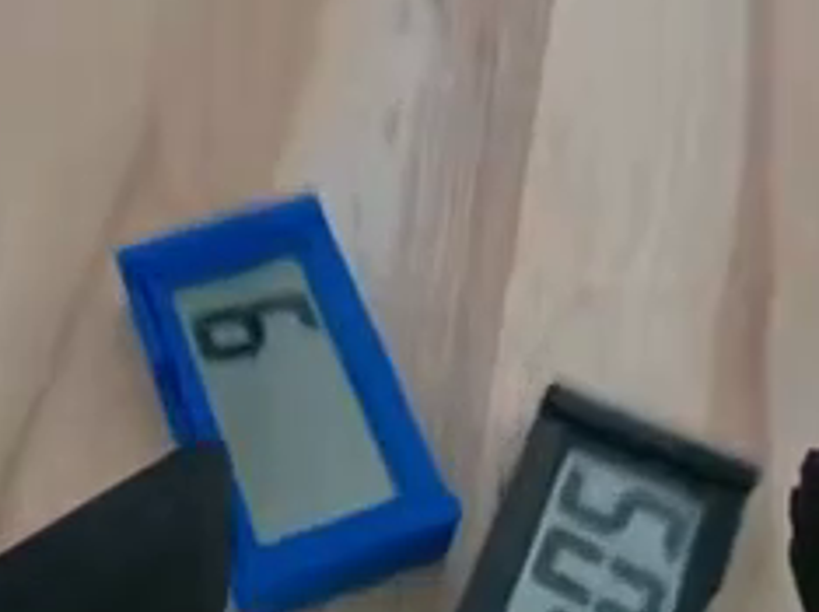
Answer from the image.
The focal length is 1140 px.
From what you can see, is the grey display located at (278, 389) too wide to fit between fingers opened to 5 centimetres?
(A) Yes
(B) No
(B) No
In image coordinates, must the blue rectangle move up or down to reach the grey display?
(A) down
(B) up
(B) up
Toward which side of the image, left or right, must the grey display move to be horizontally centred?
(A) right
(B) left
(A) right
